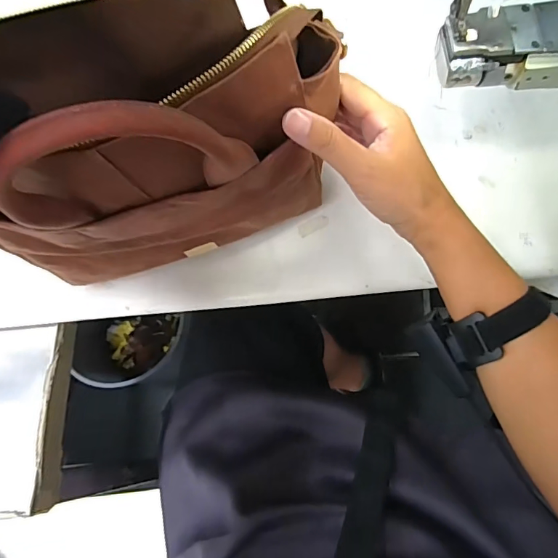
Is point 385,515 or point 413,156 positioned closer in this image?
point 413,156

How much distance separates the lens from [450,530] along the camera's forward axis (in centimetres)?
40.2

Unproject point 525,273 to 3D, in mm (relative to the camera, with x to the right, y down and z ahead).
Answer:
(232, -5, 384)

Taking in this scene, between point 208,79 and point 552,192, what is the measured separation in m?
0.345

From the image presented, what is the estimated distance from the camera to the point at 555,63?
29.6 centimetres

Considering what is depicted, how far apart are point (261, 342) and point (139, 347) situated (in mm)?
549

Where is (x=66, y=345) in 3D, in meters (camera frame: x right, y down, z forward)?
(-0.195, 0.062, 0.452)

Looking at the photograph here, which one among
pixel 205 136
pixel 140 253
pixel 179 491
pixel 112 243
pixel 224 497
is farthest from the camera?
pixel 179 491

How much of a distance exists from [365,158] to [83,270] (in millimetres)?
251

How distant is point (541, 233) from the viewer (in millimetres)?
388

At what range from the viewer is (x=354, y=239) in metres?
0.418

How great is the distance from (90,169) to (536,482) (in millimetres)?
347

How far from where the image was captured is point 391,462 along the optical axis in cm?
44.8

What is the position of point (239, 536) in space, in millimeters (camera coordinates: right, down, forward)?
(-34, 241, 424)

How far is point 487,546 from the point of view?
387 mm

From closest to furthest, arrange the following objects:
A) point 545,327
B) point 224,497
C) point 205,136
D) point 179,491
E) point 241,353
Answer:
point 205,136 < point 545,327 < point 224,497 < point 179,491 < point 241,353

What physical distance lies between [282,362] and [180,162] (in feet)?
1.272

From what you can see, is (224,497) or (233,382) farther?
(233,382)

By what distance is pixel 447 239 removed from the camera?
29.6cm

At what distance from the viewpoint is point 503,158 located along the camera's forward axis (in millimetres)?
414

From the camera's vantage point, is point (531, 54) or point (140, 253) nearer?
point (531, 54)

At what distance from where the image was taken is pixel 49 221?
10.52 inches

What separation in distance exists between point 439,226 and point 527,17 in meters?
0.169
